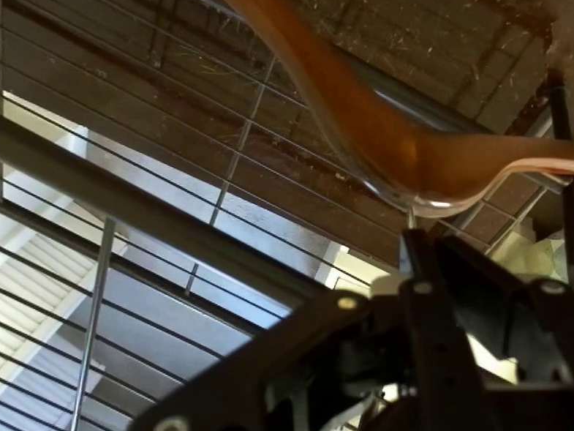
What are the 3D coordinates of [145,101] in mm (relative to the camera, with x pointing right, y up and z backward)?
(-149, 122, -586)

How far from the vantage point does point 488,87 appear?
17.67 inches

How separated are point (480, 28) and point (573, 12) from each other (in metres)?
0.071

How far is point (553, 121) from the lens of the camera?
1.306 feet

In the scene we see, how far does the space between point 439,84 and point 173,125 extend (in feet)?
0.948

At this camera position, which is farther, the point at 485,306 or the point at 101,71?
the point at 101,71

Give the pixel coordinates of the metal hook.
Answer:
[412,218]

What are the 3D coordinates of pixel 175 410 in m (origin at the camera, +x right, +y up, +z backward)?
(-0.018, -0.032, -0.090)

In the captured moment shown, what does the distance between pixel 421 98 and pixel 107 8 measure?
0.334 metres

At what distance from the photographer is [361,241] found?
598 mm

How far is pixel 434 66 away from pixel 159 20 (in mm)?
265

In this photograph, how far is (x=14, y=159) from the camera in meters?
0.221

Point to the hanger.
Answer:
(376,124)

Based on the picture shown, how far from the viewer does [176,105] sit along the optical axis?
0.575 meters

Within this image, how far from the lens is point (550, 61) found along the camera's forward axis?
1.372 ft

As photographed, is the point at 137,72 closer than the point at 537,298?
No

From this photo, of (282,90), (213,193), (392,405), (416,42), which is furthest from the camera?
(213,193)

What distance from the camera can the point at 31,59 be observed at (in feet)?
1.982

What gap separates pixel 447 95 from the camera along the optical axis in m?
0.466
